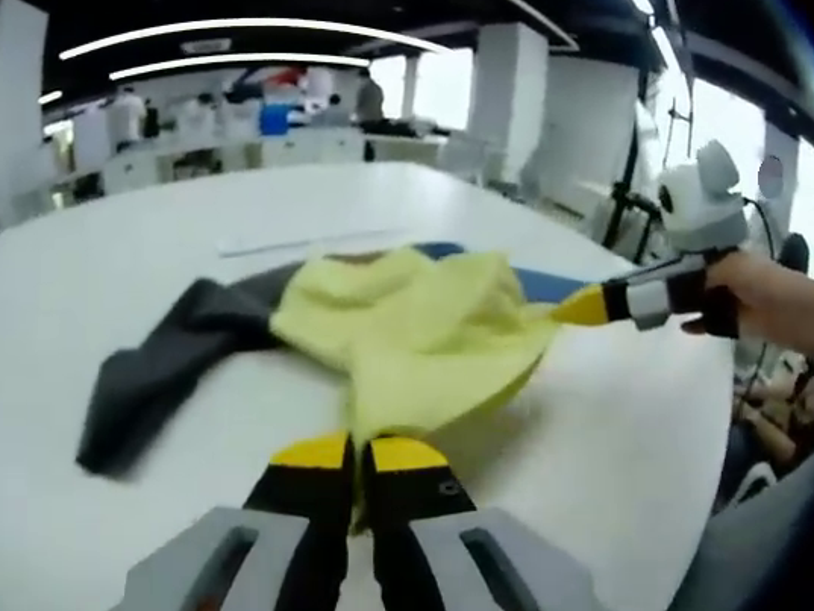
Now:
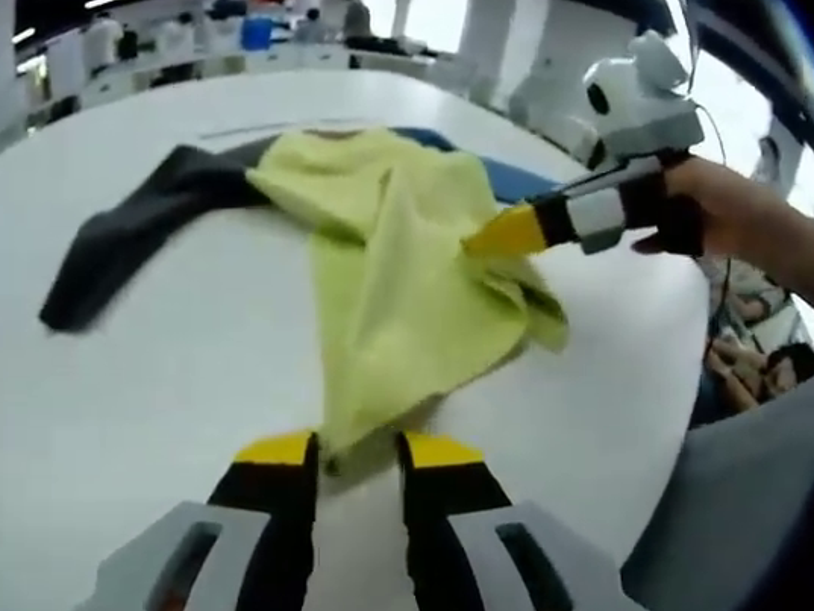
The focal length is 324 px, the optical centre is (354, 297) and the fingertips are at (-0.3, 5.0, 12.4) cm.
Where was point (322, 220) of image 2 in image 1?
[348, 367]
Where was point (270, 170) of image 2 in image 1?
[293, 308]
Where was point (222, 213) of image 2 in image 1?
[246, 356]
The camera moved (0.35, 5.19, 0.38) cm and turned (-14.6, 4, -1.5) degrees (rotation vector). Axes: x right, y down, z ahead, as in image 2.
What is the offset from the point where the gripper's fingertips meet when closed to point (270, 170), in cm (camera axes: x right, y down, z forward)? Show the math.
In image 1: (293, 308)
Lens distortion: too large to triangulate
Estimated depth ≈ 28.0 cm
Right of the camera ≈ -7.9 cm
Down from the camera ≈ -12.0 cm
From the fingertips = (right, down, depth) - fingertips = (-7.9, -12.0, 28.0) - (-0.3, 5.0, 12.4) = (-7.6, -17.0, 15.6) cm
Is that point where the fingertips would close? no
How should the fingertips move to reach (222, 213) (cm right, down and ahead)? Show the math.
In image 1: (246, 356)
Lens distortion: too large to triangulate
Estimated depth ≈ 23.8 cm
Right of the camera ≈ -10.7 cm
Down from the camera ≈ -6.8 cm
From the fingertips = (right, down, depth) - fingertips = (-10.7, -6.8, 23.8) - (-0.3, 5.0, 12.4) = (-10.4, -11.8, 11.4) cm
Is that point where the fingertips would close? no
